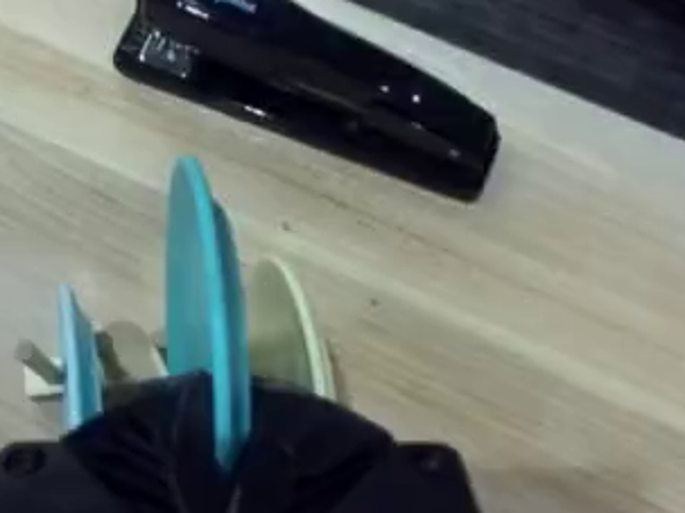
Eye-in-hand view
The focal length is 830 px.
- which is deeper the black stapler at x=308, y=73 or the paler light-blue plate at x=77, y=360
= black stapler
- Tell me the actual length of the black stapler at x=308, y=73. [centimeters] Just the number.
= 16.9
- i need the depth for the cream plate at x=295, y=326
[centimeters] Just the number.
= 26.2
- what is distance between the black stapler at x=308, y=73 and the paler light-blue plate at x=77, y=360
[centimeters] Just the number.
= 18.0
